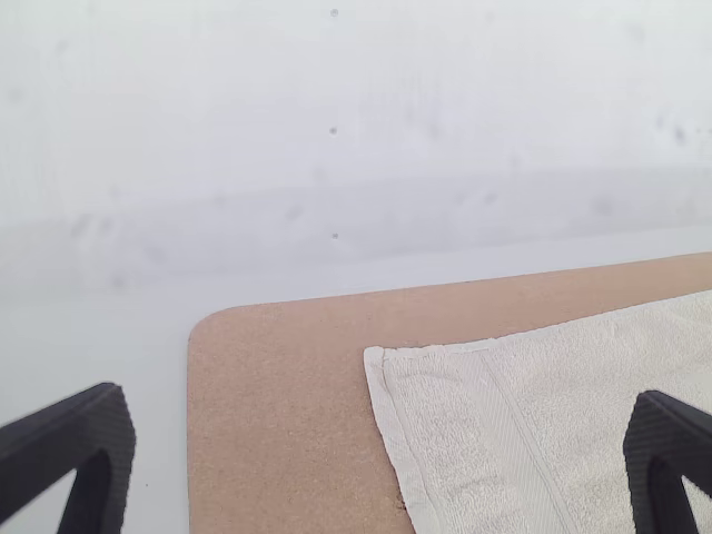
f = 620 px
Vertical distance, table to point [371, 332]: 0.0 centimeters
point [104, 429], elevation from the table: 22.5 centimeters
